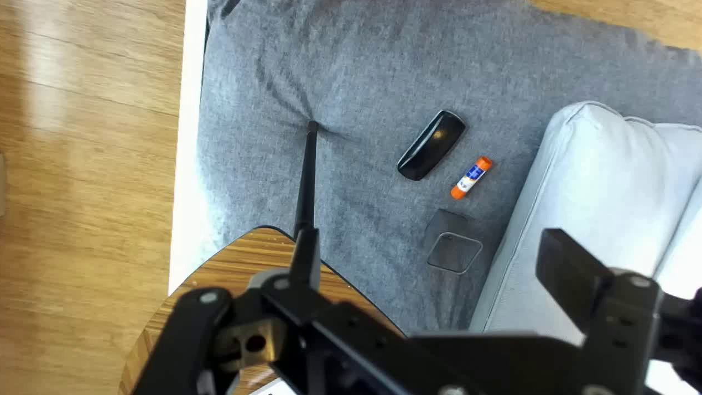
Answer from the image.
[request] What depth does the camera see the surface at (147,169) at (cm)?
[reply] The camera is 134.9 centimeters from the surface at (147,169).
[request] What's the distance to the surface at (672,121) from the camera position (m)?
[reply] 0.853 meters or so.
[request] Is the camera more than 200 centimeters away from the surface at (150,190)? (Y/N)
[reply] N
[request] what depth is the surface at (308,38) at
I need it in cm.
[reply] It's about 77.9 centimeters away.
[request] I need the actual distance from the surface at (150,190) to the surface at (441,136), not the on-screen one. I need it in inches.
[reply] approx 40.9 inches
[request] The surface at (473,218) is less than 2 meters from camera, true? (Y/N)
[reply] Y
